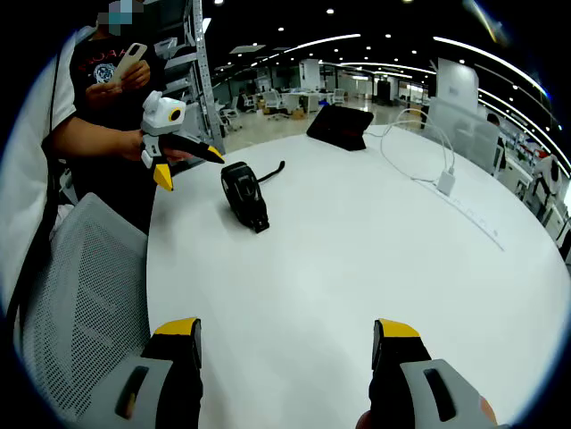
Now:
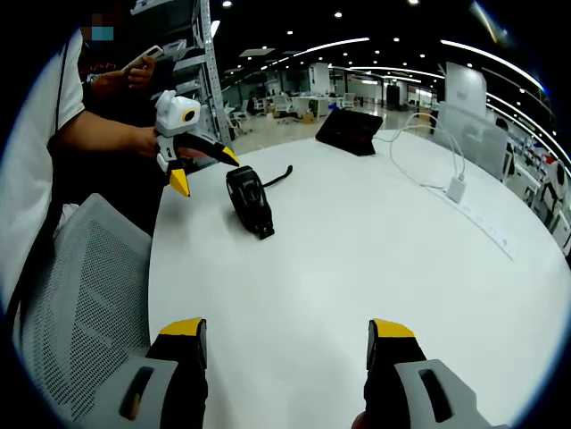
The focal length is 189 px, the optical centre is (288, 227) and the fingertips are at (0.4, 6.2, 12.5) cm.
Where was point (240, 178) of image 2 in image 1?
[235, 173]
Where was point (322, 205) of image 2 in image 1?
[315, 199]
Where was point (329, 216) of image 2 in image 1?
[322, 210]
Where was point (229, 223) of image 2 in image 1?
[224, 219]
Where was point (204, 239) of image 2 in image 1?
[199, 235]
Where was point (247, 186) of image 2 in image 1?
[242, 181]
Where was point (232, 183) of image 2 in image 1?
[227, 179]
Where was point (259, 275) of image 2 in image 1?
[255, 269]
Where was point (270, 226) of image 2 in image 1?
[265, 220]
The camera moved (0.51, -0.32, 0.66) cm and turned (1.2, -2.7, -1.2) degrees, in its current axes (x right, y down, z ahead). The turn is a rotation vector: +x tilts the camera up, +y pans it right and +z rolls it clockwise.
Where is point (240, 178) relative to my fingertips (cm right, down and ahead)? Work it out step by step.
Match in image 1: (235, 173)
Lens distortion: small
Corrected for the turn = (235, 173) rotated by (-1.2, 2.7, 1.2) degrees = (246, 177)
Shift in x = 246 − 240 = 6 px, too small to triangulate
Estimated depth ≈ 25.6 cm
Right of the camera ≈ -6.9 cm
Down from the camera ≈ -7.0 cm
From the fingertips = (right, down, depth) − fingertips = (-6.9, -7.0, 25.6) − (0.4, 6.2, 12.5) = (-7.3, -13.2, 13.1) cm
Between the fingers? no
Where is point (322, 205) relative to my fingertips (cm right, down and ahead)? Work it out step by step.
Match in image 1: (315, 199)
Lens distortion: small
Corrected for the turn = (315, 199) rotated by (-1.2, 2.7, 1.2) degrees = (325, 203)
Shift in x = 325 − 322 = 3 px, too small to triangulate
Estimated depth ≈ 32.5 cm
Right of the camera = (x − centre x) × depth ÷ focal length = (322 − 288) × 32.5 ÷ 189 = 5.8 cm
Down from the camera = (y − centre y) × depth ÷ focal length = (205 − 227) × 32.5 ÷ 189 = -3.8 cm
From the fingertips = (right, down, depth) − fingertips = (5.8, -3.8, 32.5) − (0.4, 6.2, 12.5) = (5.4, -10.0, 20.0) cm
Between the fingers? no
